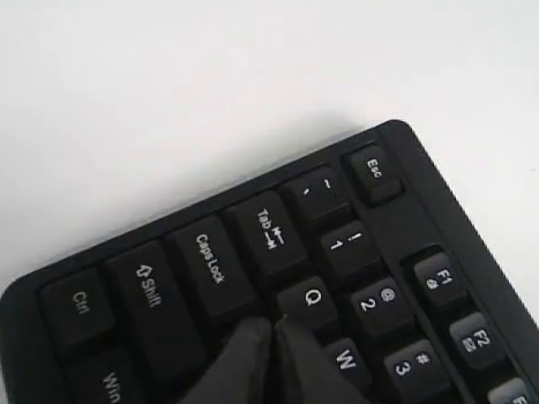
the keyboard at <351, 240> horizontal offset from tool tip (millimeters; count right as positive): +24
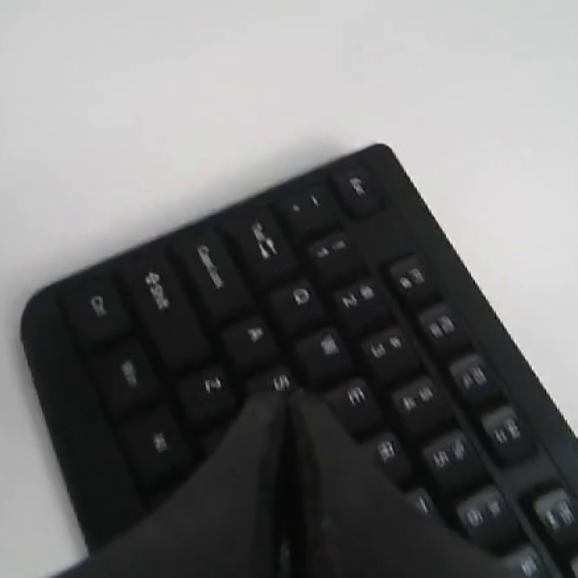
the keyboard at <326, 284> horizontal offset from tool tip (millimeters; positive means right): +15
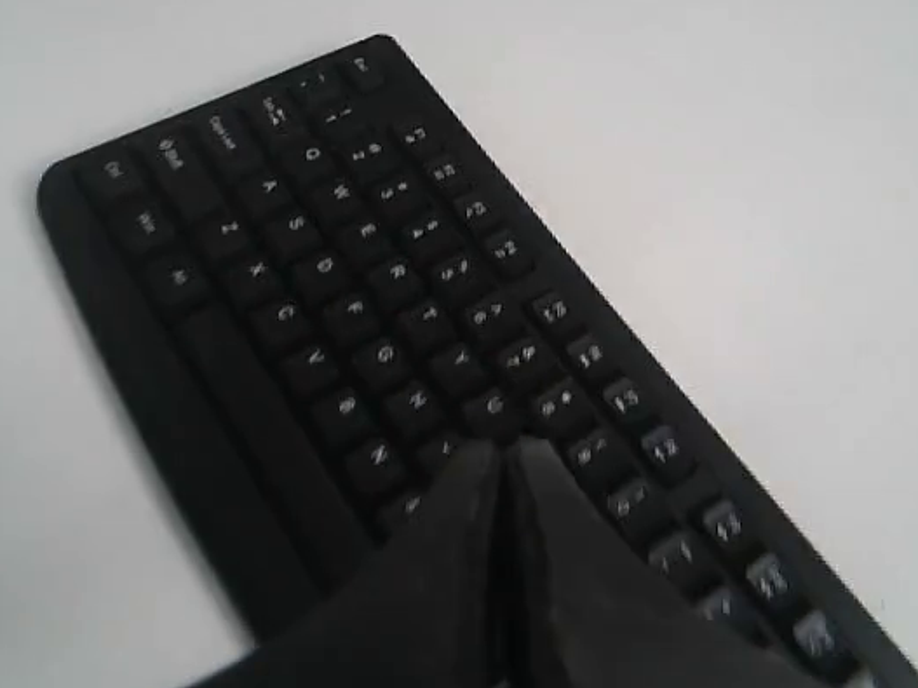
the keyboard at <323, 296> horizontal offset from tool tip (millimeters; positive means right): -52
